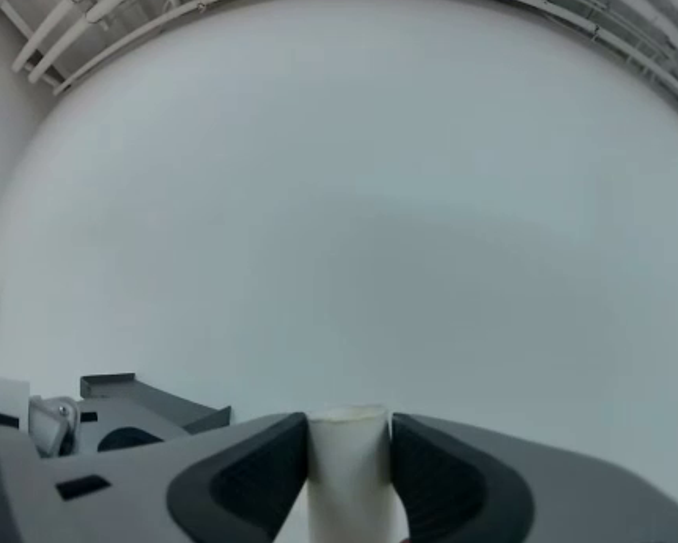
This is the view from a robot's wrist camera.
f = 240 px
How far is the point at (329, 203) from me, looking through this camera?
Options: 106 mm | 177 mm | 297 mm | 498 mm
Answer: 297 mm
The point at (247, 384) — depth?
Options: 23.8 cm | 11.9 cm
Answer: 23.8 cm
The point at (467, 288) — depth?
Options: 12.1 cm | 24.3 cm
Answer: 24.3 cm
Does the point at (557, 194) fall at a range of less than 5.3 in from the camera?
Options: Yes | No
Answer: No
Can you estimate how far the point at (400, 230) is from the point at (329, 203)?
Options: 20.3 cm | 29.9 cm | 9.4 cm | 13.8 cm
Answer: 9.4 cm
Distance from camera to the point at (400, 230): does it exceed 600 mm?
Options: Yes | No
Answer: No
